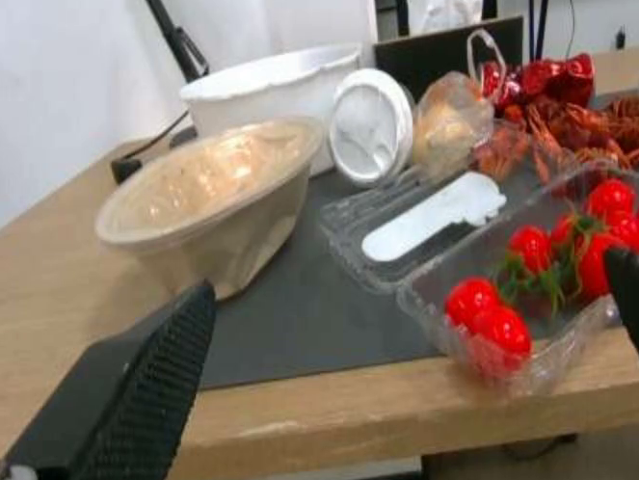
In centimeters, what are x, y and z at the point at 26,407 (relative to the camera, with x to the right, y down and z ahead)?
(-17.2, 7.5, 29.6)

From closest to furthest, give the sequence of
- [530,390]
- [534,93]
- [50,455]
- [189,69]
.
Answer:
[50,455]
[530,390]
[534,93]
[189,69]

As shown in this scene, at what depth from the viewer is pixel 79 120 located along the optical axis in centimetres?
87.2

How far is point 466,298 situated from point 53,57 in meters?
0.842

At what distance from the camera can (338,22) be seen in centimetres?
73.8

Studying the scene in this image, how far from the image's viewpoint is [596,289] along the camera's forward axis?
0.236 m

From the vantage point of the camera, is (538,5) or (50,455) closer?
(50,455)

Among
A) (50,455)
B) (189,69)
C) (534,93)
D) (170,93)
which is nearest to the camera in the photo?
(50,455)

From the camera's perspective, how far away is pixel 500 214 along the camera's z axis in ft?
1.067

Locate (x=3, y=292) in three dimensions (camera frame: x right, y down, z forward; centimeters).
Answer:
(-27.8, 3.5, 44.4)

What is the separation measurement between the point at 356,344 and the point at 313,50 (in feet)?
1.421

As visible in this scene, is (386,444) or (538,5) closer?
(386,444)

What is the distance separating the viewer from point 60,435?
7.7 centimetres

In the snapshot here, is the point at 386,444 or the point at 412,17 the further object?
the point at 412,17

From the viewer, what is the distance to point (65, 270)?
460 mm

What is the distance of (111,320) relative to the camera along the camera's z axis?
0.361 metres

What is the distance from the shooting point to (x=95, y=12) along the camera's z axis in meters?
0.811

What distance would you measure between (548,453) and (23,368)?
1.093 m

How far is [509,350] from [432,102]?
26.8 cm

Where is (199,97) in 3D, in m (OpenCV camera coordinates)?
(-0.116, -0.105, 0.480)

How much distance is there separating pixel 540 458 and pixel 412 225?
94.3cm

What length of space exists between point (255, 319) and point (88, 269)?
21.5cm

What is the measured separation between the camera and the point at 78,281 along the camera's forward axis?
0.428m
